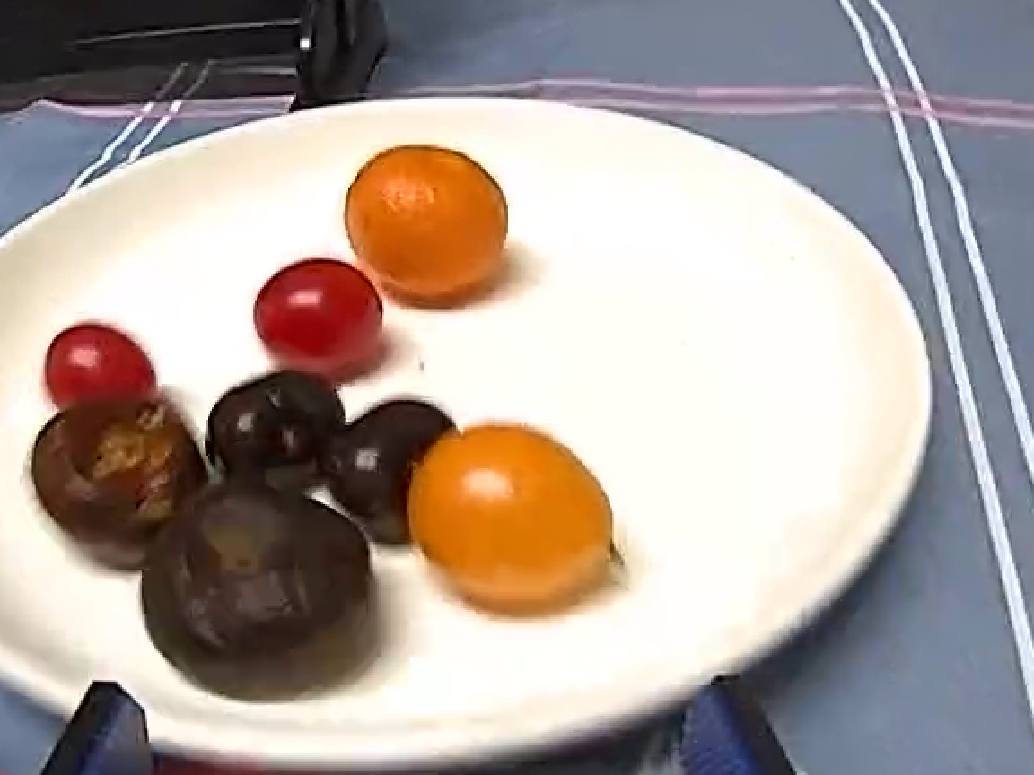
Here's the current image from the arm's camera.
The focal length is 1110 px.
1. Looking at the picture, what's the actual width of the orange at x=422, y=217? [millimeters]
45mm
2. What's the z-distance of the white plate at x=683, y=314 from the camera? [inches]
11.5in
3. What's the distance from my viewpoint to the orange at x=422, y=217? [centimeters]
29.2cm
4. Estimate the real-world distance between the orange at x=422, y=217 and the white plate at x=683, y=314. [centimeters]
7.5cm
